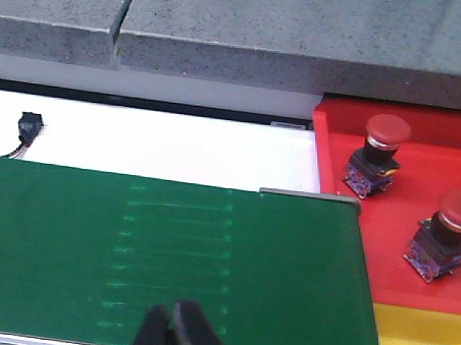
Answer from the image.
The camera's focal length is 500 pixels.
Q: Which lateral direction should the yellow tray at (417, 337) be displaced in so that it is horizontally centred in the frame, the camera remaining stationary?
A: left
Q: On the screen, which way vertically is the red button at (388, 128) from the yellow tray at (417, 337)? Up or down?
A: up
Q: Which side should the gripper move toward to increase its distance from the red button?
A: left
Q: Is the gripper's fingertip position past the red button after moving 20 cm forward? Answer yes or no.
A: no
